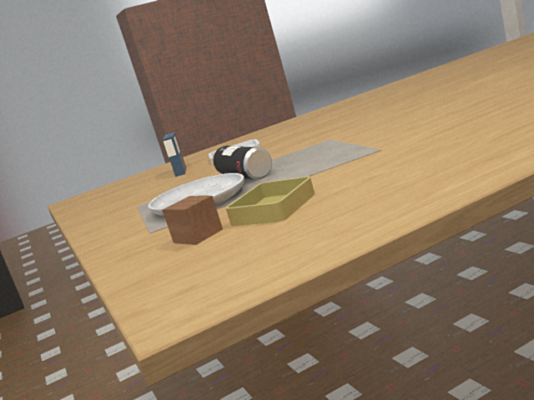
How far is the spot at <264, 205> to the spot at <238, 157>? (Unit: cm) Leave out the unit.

26

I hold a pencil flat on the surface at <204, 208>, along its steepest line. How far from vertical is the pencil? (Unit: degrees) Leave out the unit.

0

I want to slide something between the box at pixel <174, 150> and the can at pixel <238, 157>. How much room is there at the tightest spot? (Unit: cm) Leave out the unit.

16

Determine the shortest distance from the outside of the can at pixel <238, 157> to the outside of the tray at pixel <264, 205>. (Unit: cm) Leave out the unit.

11

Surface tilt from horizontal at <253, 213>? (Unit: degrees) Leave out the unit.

90

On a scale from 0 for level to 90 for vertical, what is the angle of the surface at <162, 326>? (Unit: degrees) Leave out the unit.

0

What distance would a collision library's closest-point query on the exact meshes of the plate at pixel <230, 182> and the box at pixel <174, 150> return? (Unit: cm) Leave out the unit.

20

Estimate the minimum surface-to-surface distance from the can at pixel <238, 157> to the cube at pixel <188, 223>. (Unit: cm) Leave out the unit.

18

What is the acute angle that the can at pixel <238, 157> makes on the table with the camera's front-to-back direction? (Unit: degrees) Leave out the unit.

25

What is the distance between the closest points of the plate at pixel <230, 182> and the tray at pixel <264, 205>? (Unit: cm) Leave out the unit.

6

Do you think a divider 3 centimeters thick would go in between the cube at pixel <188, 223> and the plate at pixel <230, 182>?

yes

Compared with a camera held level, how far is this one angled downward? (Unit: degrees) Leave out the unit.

15

